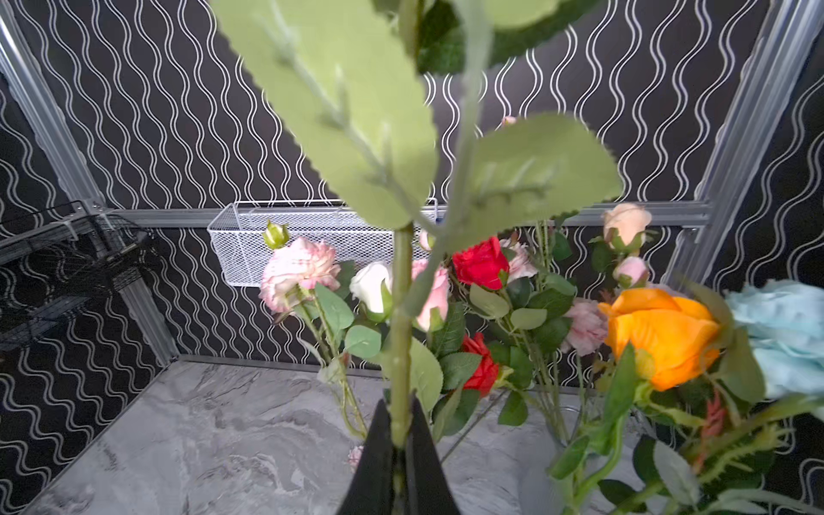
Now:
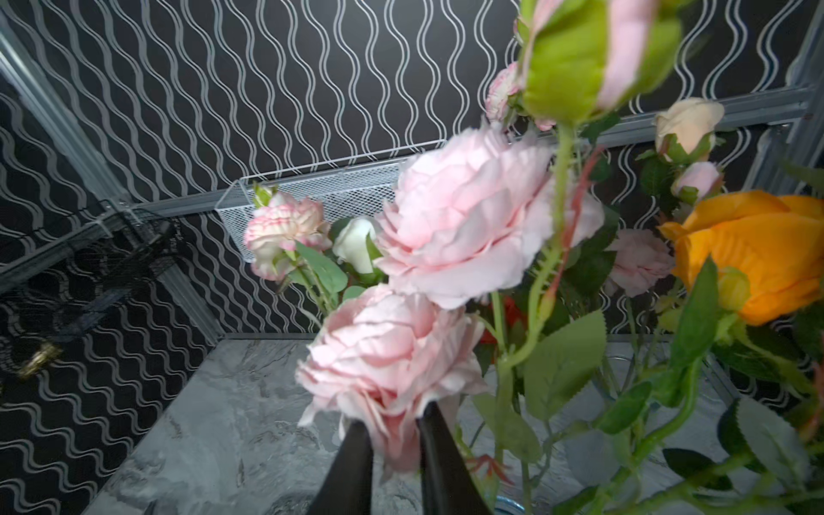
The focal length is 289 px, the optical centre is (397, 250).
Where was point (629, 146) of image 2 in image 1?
[582, 227]
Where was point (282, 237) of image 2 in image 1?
[300, 276]
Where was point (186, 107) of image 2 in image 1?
[190, 127]
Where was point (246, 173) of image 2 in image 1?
[239, 197]
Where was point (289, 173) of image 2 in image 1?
[283, 204]
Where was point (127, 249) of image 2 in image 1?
[91, 254]
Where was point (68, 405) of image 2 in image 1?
out of view
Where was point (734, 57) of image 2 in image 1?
[659, 173]
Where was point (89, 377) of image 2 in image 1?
[16, 392]
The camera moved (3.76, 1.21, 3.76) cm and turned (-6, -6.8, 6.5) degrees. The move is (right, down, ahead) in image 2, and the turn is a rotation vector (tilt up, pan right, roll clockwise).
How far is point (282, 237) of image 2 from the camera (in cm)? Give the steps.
Same point in image 1: (300, 276)
Lens distortion: small
With the camera's turn undone = (300, 276) rotated by (6, 6.8, -6.5) degrees = (339, 254)
Parallax in x = 339 - 282 = 57 px
Pixels from centre = 339 - 397 = -58 px
Depth = (focal length * move right - pixels from centre * move ahead) / parallax = (289 * 3.76 - (-58) * 3.76) / 57 = (1086.64 - (-218.08)) / 57 = 1304.72 / 57 = 22.9 cm
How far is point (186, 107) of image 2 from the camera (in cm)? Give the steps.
Same point in image 1: (190, 127)
Lens distortion: small, but non-square pixels can throw off triangulation
Depth ≈ 55.2 cm
